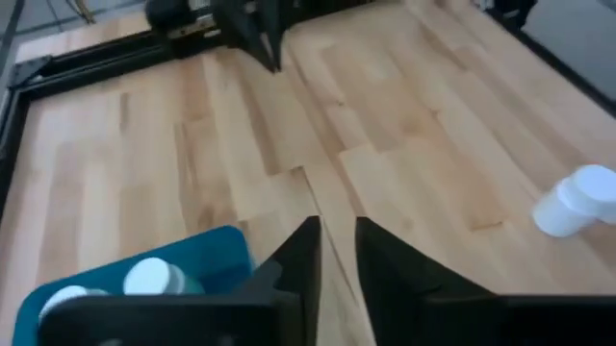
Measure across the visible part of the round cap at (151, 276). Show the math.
Physical size ≈ 4.1 cm
Opposite edges: (126, 276), (176, 276)
Apparent size = 176 - 126 = 50 px
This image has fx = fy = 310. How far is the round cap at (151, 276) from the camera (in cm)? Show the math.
Distance from the camera = focal length * physical size / apparent size = 310 * 4.1 / 50 = 25.4 cm
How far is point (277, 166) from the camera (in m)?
0.388
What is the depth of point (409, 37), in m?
0.495
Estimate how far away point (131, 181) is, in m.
0.404
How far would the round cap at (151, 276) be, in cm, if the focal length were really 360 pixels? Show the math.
Distance from the camera = focal length * physical size / apparent size = 360 * 4.1 / 50 = 29.5 cm
